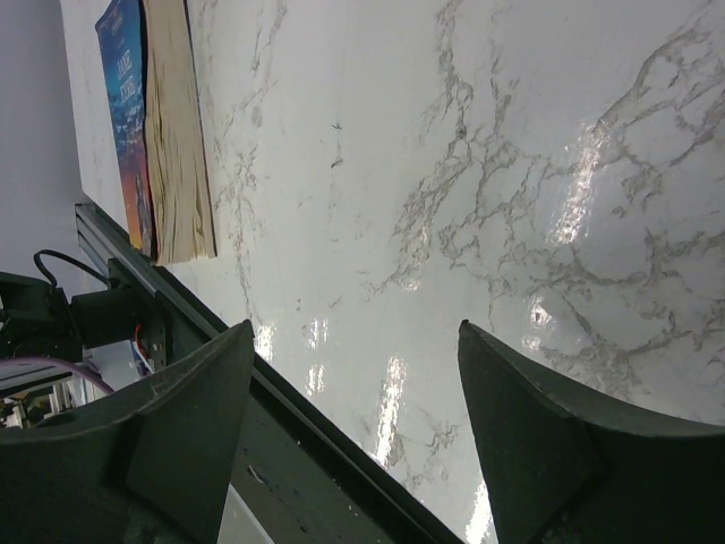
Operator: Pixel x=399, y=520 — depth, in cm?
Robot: Pixel x=399, y=520 sits about 24.8cm away.
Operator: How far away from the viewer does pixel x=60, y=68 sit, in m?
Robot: It's 0.643m away.
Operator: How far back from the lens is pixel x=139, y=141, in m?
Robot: Pixel x=139, y=141 sits about 0.361m away.
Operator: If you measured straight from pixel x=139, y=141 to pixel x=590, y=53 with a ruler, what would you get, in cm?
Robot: Around 34.1cm, point to point.
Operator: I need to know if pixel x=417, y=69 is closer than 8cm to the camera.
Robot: no
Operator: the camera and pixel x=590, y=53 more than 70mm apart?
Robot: yes
